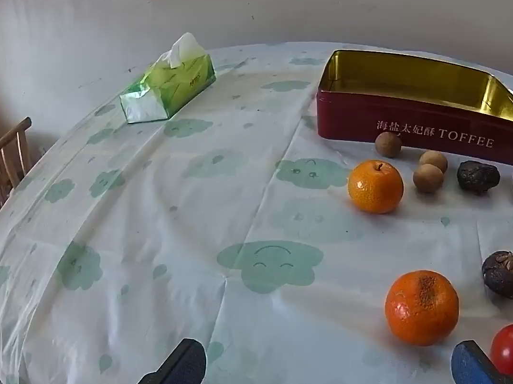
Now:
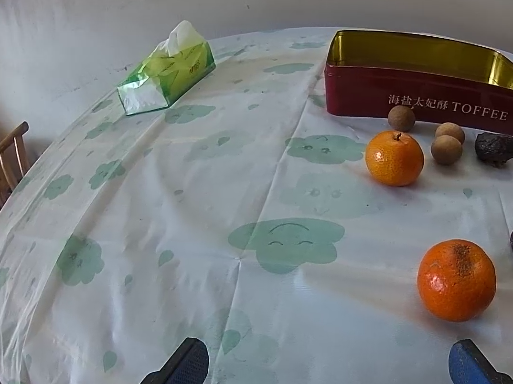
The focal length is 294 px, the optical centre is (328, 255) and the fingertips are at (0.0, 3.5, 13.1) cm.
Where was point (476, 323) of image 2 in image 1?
[440, 347]
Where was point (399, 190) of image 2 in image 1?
[378, 218]
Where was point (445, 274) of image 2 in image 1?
[408, 304]
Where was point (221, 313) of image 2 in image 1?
[208, 326]
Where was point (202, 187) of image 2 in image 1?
[197, 206]
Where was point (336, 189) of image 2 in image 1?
[319, 214]
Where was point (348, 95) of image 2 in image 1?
[338, 119]
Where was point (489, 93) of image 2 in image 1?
[477, 121]
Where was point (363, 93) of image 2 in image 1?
[353, 118]
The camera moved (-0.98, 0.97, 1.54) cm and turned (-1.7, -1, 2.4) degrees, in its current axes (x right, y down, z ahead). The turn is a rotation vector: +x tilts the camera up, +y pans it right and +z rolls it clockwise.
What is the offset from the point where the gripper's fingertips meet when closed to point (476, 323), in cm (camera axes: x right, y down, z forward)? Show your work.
Match in image 1: (440, 347)
Lens distortion: too large to triangulate
Estimated depth ~ 14.1 cm
Right of the camera ~ 8.0 cm
Down from the camera ~ 3.7 cm
From the fingertips = (right, down, depth) - fingertips = (8.0, 3.7, 14.1) - (0.0, 3.5, 13.1) = (8.0, 0.2, 1.0) cm
Would the fingertips close on that exact spot? no
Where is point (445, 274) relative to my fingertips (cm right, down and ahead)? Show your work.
Match in image 1: (408, 304)
Lens distortion: too large to triangulate
Estimated depth ~ 12.7 cm
Right of the camera ~ 5.4 cm
Down from the camera ~ 0.9 cm
From the fingertips = (right, down, depth) - fingertips = (5.4, 0.9, 12.7) - (0.0, 3.5, 13.1) = (5.4, -2.6, -0.4) cm
Would the fingertips close on that exact spot? no
